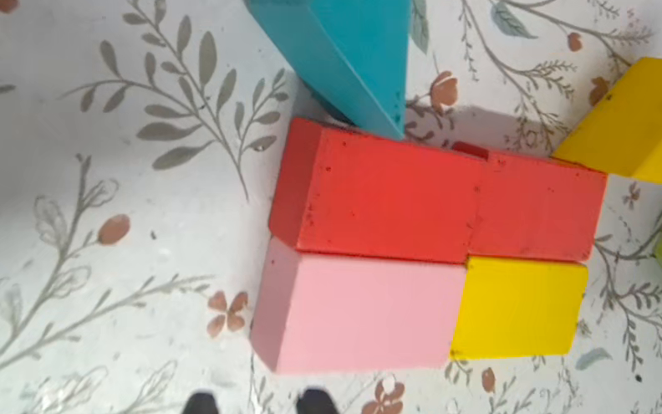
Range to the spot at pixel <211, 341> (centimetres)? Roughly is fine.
I'd estimate 15 cm.
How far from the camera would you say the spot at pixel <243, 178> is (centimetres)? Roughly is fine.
Roughly 14 cm from the viewpoint.
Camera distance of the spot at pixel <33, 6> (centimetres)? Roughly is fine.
10 cm.
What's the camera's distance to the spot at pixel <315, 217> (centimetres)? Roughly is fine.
Estimated at 14 cm.
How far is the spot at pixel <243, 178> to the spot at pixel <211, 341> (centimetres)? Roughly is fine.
About 4 cm.
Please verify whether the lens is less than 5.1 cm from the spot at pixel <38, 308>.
no
